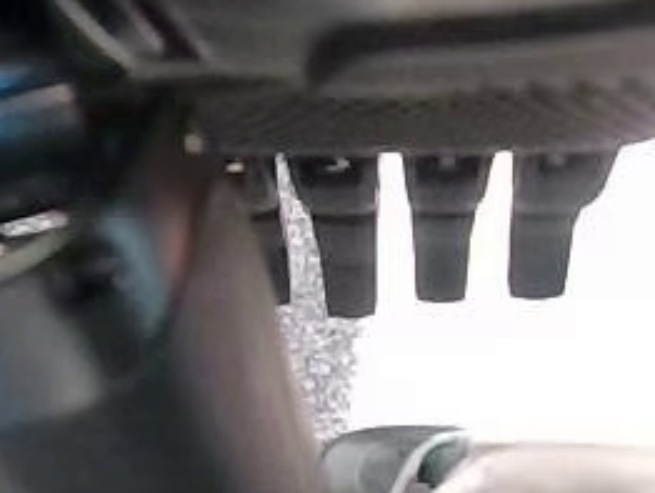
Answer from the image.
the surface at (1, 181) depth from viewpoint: 6.2 cm
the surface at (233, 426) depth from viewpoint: 7.4 cm
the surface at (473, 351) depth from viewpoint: 50.4 cm
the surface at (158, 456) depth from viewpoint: 6.8 cm
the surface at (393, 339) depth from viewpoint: 51.2 cm
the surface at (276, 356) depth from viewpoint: 8.5 cm
